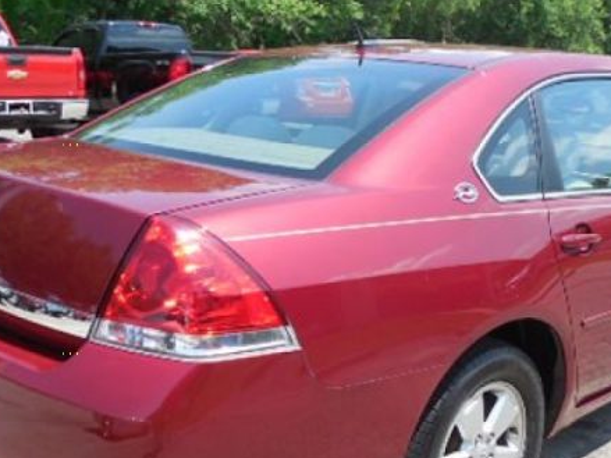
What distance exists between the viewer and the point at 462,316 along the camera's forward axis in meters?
2.74

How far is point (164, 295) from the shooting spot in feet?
7.49

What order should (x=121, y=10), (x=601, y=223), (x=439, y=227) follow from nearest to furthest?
1. (x=439, y=227)
2. (x=601, y=223)
3. (x=121, y=10)

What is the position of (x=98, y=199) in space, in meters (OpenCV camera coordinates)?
(-0.55, -0.08, 2.52)

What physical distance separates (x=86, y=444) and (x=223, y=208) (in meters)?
0.69

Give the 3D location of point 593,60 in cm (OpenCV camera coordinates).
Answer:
(117, -68, 379)

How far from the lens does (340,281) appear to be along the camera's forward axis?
8.11ft

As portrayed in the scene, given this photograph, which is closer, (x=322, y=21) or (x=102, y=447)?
(x=102, y=447)

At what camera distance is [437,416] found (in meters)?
2.76

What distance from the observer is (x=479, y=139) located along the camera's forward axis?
303 centimetres

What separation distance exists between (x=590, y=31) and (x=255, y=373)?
133 ft

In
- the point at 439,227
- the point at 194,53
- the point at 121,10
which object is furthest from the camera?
the point at 121,10

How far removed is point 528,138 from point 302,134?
0.80 meters

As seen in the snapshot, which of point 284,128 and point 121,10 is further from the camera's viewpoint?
point 121,10

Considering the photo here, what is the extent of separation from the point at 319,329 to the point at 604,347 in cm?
149

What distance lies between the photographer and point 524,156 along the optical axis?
3.20 meters

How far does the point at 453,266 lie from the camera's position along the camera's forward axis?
2735 mm

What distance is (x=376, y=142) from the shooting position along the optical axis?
286 cm

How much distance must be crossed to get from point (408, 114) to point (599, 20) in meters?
41.5

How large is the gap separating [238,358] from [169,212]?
1.36 feet

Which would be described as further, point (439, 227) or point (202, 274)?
point (439, 227)

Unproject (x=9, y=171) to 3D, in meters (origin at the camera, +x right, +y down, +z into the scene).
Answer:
(-0.89, -0.17, 2.86)

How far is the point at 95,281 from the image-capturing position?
2.37 metres
